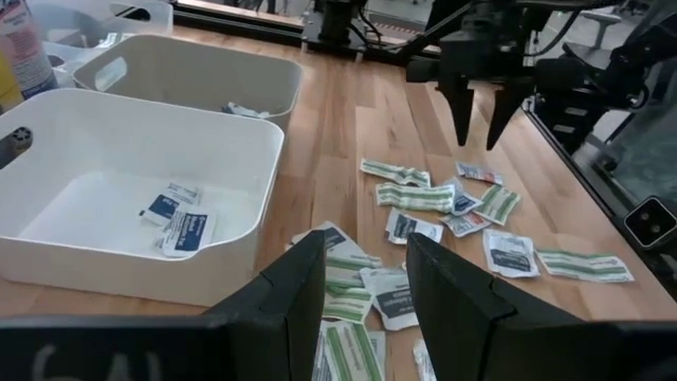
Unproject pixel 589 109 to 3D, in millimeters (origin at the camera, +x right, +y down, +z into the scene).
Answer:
(527, -177, 716)

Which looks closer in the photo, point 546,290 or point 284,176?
point 546,290

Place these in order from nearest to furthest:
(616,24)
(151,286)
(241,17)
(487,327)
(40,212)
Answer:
(487,327) → (151,286) → (40,212) → (241,17) → (616,24)

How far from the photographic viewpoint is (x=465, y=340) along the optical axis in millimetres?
69

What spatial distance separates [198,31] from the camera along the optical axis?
2.070ft

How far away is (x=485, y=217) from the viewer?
368 millimetres

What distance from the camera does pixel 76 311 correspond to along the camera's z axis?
224 mm

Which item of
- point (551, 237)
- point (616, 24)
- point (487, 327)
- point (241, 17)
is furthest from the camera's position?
point (616, 24)

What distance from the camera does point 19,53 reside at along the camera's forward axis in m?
0.270

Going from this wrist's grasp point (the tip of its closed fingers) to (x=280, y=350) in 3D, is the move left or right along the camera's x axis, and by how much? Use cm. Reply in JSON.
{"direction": "left", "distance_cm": 1.9}

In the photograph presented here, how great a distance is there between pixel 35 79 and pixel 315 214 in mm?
267

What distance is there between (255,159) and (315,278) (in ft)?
0.795

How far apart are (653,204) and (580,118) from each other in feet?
1.455

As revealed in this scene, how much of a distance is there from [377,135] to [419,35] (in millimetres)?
314

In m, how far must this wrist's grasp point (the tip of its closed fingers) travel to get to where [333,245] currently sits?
0.196

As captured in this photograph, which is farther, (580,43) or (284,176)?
(580,43)

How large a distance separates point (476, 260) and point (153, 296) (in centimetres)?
27.0

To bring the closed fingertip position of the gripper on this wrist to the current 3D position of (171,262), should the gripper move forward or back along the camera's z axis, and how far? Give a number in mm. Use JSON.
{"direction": "forward", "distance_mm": 93}

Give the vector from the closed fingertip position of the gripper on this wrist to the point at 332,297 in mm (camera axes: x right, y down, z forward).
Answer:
(-16, 61, 152)

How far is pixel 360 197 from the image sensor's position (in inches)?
14.25

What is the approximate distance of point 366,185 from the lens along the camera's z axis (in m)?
0.380

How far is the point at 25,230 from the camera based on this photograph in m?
0.258

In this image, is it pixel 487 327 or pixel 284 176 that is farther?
pixel 284 176

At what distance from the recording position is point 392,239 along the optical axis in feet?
1.052

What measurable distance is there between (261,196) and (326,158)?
0.363 ft

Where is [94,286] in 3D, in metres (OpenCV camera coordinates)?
(-0.166, 0.063, 0.229)

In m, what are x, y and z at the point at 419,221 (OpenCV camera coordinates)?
(0.080, 0.029, 0.346)
